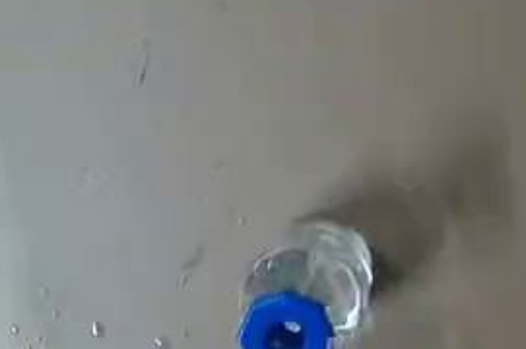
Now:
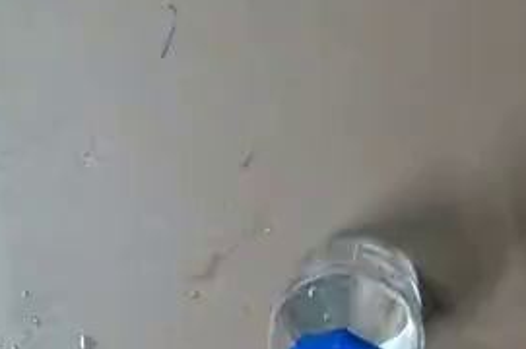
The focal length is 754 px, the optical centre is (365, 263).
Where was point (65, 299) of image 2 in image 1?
[76, 293]
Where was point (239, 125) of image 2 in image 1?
[209, 135]
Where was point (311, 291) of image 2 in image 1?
[269, 264]
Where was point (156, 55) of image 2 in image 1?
[135, 82]
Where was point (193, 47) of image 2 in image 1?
[165, 73]
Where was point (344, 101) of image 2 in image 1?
[294, 108]
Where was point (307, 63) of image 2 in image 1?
[260, 79]
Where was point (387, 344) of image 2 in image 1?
[330, 302]
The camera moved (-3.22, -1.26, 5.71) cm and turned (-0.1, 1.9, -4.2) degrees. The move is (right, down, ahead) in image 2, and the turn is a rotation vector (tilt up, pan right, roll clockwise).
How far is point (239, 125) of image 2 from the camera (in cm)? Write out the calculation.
In image 1: (209, 135)
Lens distortion: small
Corrected for the turn = (209, 135) rotated by (0.1, -1.9, 4.2) degrees = (193, 121)
Shift in x = 193 - 239 = -46 px
Pixels from centre = 193 - 365 = -172 px
Depth = (focal length × move right - pixels from centre × move ahead) / shift = (754 × (-3.22) - (-172) × 5.71) / (-46) = (-2427.88 - (-982.12)) / (-46) = -1445.76 / (-46) = 31.4 cm
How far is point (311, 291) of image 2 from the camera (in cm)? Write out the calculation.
In image 1: (269, 264)
Lens distortion: small
Corrected for the turn = (269, 264) rotated by (0.1, -1.9, 4.2) degrees = (244, 255)
Shift in x = 244 - 311 = -67 px
Pixels from centre = 244 - 365 = -121 px
Depth = (focal length × move right - pixels from centre × move ahead) / shift = (754 × (-3.22) - (-121) × 5.71) / (-67) = (-2427.88 - (-690.91)) / (-67) = -1736.97 / (-67) = 25.9 cm
